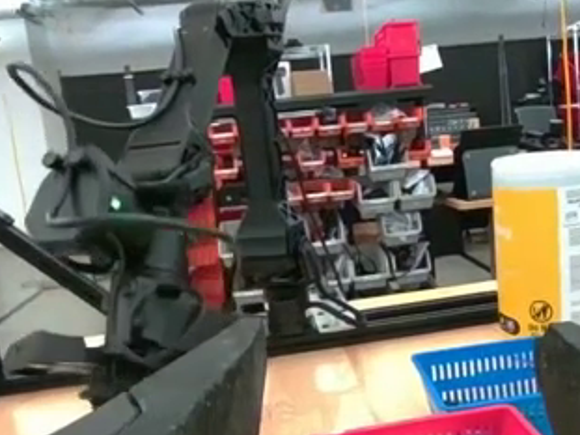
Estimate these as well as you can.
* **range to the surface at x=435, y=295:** 84.4 centimeters
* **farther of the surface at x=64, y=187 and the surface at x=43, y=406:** The surface at x=43, y=406
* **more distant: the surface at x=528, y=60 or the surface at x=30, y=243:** The surface at x=528, y=60
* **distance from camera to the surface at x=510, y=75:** 441.3 centimeters
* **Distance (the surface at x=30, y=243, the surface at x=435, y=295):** 52.7 centimeters
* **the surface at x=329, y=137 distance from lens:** 233.7 centimeters
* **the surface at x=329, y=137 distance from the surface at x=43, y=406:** 179.1 centimeters
